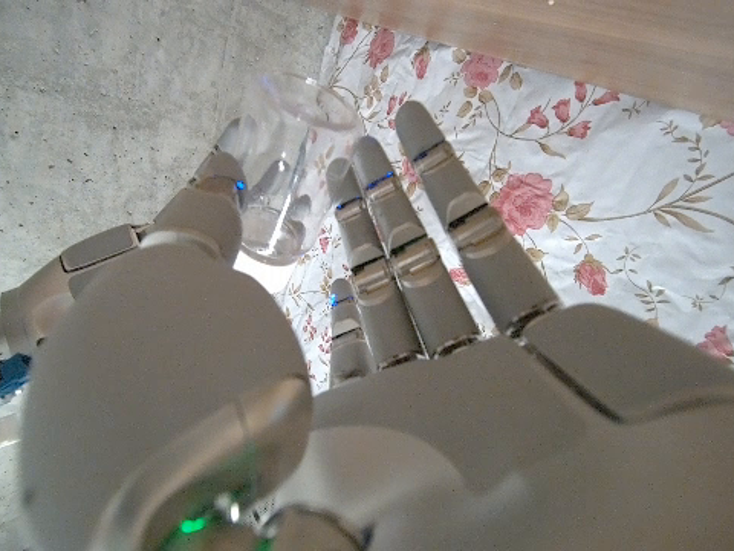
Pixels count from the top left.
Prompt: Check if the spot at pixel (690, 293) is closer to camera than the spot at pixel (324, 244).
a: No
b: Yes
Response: b

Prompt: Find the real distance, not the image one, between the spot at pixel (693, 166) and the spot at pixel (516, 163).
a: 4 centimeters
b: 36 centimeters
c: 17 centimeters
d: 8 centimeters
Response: c

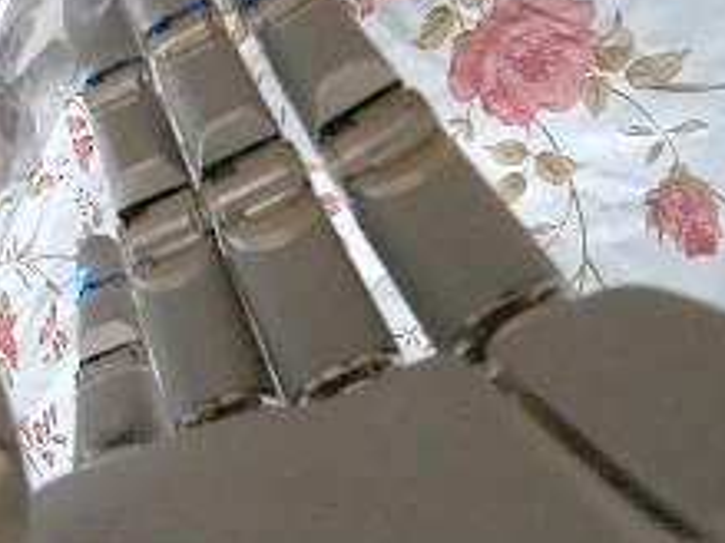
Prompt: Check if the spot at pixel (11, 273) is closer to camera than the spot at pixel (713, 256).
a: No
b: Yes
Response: a

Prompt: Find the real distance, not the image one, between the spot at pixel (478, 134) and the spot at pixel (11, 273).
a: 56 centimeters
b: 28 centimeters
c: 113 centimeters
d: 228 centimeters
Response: a

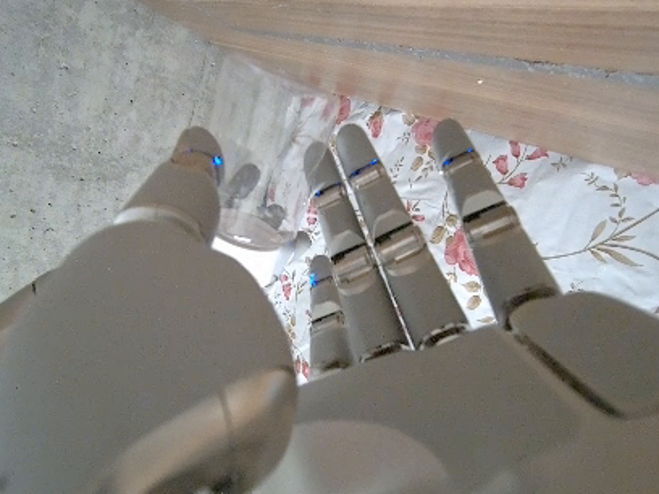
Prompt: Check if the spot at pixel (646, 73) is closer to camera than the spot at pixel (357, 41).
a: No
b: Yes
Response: b

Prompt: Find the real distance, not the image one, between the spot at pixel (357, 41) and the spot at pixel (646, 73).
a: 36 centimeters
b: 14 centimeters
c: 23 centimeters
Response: c

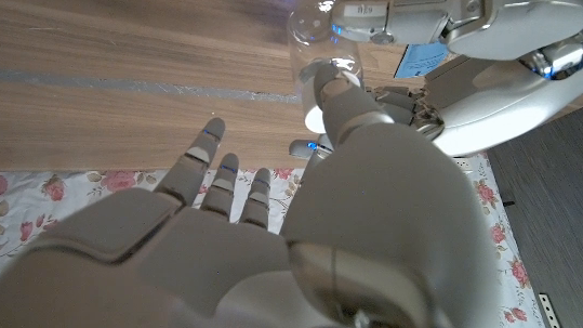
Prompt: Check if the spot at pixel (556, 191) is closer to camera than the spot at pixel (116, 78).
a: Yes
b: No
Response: b

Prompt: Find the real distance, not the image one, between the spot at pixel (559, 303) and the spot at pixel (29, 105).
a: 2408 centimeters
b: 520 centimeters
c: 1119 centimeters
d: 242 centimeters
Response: d

